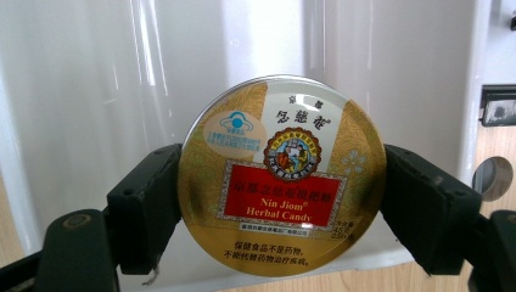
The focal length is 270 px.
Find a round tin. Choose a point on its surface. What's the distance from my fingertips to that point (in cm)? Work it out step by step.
Where the fingertips would meet: pixel (278, 161), depth ≈ 11.2 cm
Round tin: pixel (281, 181), depth ≈ 7.4 cm
Forward = object depth - fingertip depth = 7.4 - 11.2 = -3.8 cm
Right of the fingertips ≈ -0.2 cm
Down from the fingertips ≈ 0.4 cm
Distance = √(forward² + right² + down²) = √((-3.8)² + (-0.2)² + 0.4²) = 3.8 cm
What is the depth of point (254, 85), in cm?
6.7
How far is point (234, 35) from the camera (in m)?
0.207
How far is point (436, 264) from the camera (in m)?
0.066
